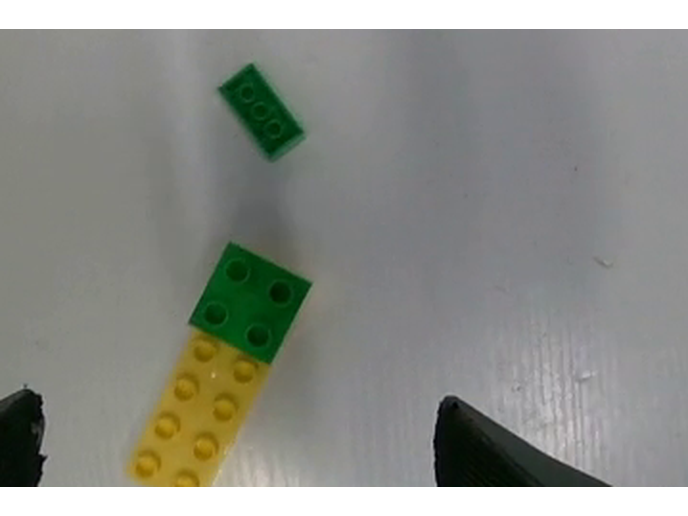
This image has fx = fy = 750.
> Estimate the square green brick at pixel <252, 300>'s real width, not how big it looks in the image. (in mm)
31 mm
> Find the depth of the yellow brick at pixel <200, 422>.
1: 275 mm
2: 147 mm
1: 275 mm
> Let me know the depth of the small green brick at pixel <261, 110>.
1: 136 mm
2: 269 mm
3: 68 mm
2: 269 mm
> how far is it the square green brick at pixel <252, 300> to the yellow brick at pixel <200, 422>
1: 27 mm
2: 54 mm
2: 54 mm
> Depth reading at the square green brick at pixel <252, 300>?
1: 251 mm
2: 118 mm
1: 251 mm
